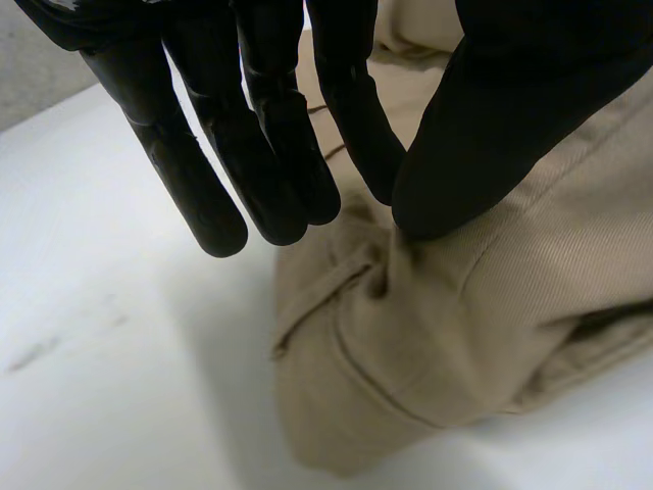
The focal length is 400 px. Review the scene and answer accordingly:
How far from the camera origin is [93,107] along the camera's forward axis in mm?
551

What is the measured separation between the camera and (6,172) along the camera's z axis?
0.469 metres

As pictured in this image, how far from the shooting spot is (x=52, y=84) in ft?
2.032
